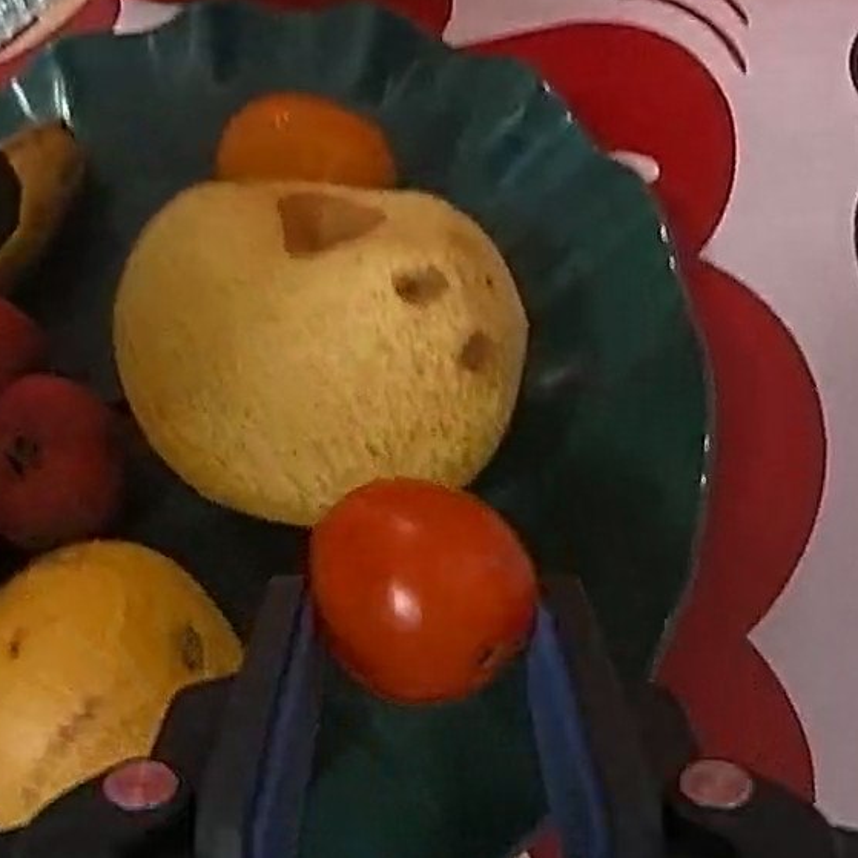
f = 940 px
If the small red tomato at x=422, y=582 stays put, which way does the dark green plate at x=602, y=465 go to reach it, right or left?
left
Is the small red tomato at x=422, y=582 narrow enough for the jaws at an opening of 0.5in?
No.
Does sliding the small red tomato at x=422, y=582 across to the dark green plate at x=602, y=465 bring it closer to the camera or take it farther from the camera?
farther
